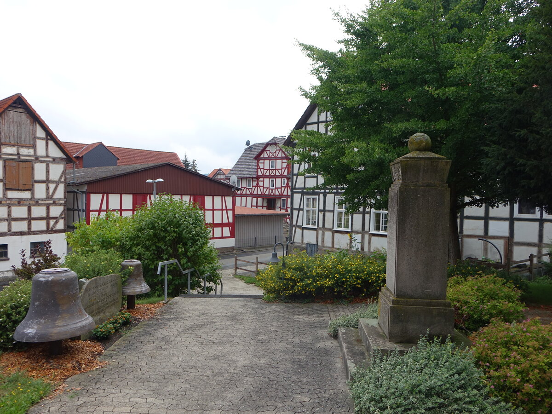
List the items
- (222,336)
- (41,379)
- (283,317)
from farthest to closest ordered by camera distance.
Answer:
(283,317)
(222,336)
(41,379)

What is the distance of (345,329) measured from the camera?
257 inches

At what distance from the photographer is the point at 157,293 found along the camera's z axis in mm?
10602

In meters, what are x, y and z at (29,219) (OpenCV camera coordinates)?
(-13.76, 0.68, 22.73)

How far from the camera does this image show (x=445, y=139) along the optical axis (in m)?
9.84

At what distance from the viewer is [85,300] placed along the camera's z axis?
643cm

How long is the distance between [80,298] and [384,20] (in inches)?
352

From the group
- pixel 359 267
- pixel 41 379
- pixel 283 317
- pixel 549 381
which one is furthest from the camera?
pixel 359 267

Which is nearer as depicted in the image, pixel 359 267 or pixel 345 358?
pixel 345 358

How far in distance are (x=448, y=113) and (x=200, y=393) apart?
8462 millimetres

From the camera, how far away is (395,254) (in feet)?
17.5

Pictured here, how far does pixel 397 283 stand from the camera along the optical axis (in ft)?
17.4

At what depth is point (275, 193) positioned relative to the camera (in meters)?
40.8

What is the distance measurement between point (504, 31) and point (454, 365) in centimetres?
809

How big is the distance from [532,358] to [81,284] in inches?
254

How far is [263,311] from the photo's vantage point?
8648 millimetres

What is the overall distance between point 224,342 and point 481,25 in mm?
9206

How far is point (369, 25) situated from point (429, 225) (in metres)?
6.96

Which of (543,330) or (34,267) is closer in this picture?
(543,330)

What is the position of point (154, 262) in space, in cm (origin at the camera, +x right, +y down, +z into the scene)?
(-317, 144, 1062)

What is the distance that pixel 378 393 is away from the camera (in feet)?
13.2

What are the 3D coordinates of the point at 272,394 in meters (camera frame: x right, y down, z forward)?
(-0.04, 2.16, 4.68)

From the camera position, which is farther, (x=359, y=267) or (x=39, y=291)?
(x=359, y=267)
